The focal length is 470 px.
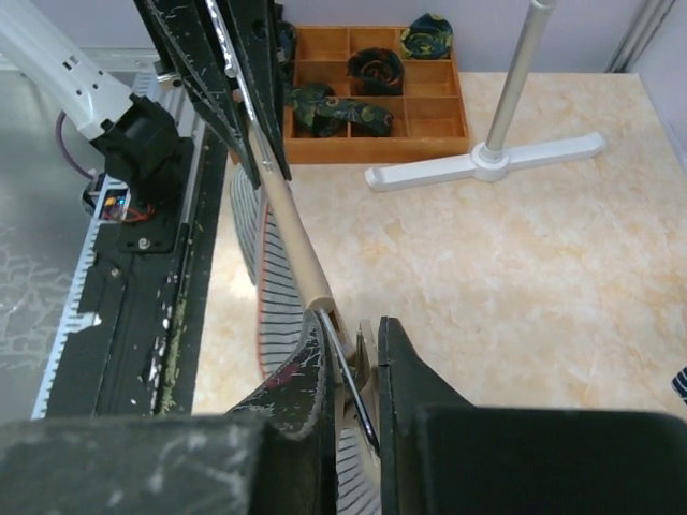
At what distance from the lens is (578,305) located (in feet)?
1.883

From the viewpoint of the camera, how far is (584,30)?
30.56 inches

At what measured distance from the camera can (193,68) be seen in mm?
245

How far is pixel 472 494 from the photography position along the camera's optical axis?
0.098 feet

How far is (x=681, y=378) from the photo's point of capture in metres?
0.359

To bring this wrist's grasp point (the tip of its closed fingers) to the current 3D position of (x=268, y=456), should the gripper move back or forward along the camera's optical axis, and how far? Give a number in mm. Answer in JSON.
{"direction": "back", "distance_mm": 115}

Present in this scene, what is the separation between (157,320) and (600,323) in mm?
551

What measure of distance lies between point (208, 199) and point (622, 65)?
0.763m

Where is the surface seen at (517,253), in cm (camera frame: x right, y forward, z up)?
(23.8, 61.5, 0.5)

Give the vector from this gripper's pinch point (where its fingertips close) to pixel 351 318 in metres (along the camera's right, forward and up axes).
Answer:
(0.003, 0.429, -0.054)

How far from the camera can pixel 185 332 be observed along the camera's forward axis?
0.582m

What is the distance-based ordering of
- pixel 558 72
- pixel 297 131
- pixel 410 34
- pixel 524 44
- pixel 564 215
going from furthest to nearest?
pixel 558 72 → pixel 410 34 → pixel 297 131 → pixel 564 215 → pixel 524 44

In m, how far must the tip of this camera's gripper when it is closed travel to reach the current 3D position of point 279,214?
0.077

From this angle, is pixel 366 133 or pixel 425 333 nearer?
pixel 425 333

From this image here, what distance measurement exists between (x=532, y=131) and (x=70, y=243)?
692 millimetres

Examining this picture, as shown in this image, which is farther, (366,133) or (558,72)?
(558,72)

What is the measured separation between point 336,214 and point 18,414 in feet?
1.426

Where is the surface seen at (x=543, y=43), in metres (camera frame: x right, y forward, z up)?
(0.357, 0.798, 0.382)

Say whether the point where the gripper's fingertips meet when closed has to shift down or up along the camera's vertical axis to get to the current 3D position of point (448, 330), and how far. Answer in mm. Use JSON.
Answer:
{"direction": "down", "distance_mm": 69}

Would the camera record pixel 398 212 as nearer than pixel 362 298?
No

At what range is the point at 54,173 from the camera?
696 mm

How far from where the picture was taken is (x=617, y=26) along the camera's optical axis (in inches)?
30.18

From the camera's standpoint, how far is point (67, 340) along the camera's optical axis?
0.567 meters

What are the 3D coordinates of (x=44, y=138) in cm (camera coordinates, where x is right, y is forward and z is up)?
(-44.7, 72.9, 17.8)

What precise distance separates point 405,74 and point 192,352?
527mm

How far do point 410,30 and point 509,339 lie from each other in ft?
1.732

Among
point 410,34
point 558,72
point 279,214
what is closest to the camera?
point 279,214
